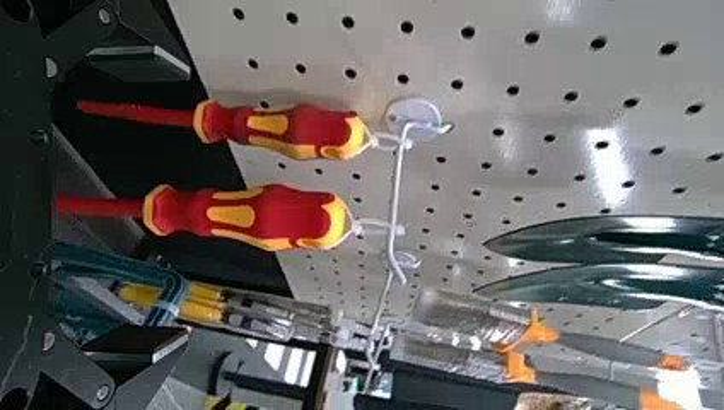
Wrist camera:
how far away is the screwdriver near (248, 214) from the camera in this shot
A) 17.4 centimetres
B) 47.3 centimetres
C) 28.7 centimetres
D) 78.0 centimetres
A
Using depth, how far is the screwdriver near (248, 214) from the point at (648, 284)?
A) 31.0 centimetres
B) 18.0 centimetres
B
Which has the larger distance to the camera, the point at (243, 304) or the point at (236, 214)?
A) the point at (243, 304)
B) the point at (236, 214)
A
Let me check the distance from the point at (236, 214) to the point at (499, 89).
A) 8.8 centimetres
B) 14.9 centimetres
B
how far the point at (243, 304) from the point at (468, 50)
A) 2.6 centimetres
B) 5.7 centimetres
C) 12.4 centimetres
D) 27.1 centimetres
D
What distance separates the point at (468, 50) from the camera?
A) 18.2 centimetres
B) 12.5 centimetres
A
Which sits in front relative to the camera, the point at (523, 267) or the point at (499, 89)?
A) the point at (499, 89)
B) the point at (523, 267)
A
